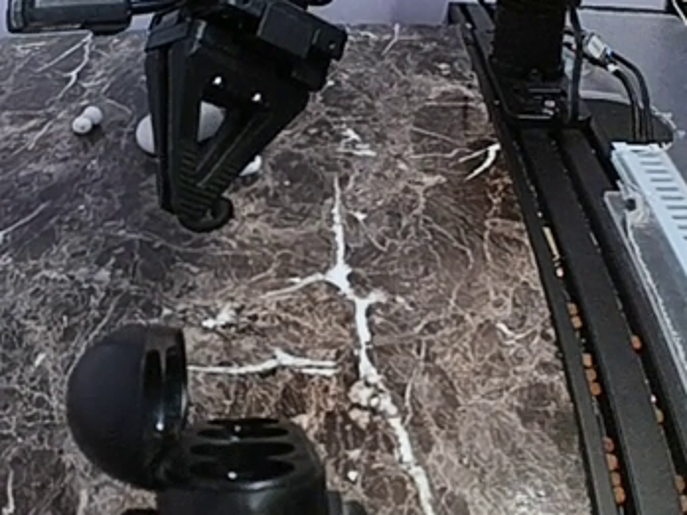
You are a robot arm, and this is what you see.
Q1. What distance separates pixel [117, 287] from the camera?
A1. 0.360 m.

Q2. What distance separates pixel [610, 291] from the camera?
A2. 0.357 m.

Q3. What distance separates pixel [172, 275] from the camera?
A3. 0.368 m.

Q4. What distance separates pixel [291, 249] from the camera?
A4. 0.388 m.

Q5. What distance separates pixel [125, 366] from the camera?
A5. 0.095 m.

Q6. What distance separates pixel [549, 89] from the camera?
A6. 0.527 m.

